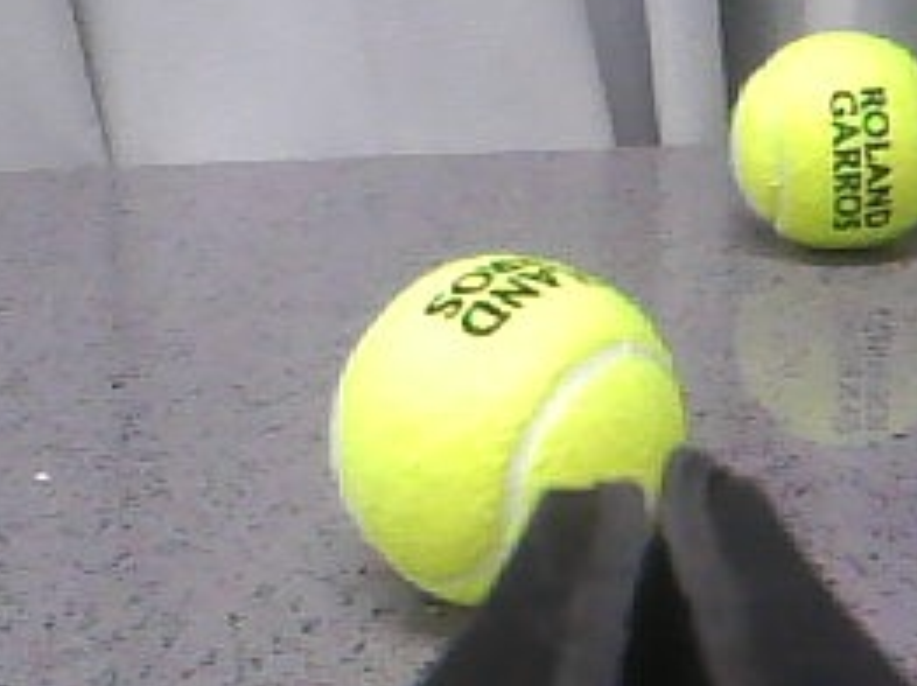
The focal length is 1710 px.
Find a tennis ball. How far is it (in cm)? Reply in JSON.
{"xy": [505, 425], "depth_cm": 30.5}
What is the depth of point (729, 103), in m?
0.681
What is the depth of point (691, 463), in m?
0.125
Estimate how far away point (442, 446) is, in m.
0.307
